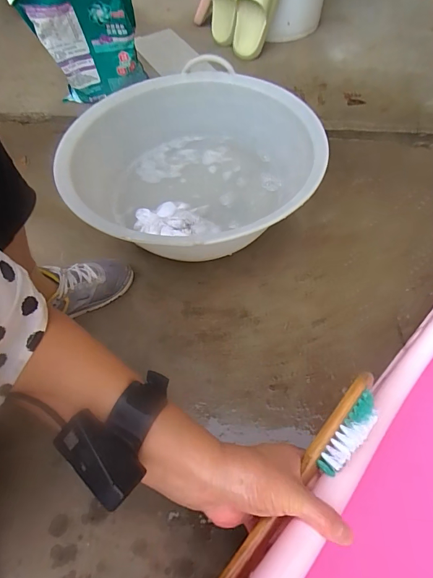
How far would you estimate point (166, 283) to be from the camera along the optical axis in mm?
769

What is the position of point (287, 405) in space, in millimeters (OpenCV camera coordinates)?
(116, 189, 617)

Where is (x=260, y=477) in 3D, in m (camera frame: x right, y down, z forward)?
(0.036, 0.153, 0.310)

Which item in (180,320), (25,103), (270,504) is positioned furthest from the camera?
(25,103)

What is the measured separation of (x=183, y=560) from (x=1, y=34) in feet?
5.32

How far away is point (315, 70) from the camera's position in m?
1.09

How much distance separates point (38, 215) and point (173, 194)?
31.3 cm

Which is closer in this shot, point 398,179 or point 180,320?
point 180,320

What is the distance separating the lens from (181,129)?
0.95 meters

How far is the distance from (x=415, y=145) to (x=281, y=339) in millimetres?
652

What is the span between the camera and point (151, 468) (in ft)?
1.02

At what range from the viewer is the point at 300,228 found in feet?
2.67

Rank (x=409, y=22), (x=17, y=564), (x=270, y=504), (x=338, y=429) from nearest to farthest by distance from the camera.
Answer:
(x=270, y=504), (x=338, y=429), (x=17, y=564), (x=409, y=22)

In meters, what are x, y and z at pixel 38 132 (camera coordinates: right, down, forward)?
(-0.518, -0.454, 1.057)

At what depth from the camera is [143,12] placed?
1373 millimetres

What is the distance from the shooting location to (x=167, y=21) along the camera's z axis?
4.370 ft

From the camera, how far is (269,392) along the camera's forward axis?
0.63 metres

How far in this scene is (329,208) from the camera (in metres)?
0.84

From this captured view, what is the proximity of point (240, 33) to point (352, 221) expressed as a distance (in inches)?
29.19

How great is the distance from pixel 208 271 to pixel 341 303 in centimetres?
27.1

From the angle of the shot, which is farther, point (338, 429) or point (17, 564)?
point (17, 564)

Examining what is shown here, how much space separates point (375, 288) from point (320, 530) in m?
0.51

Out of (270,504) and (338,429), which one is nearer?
(270,504)
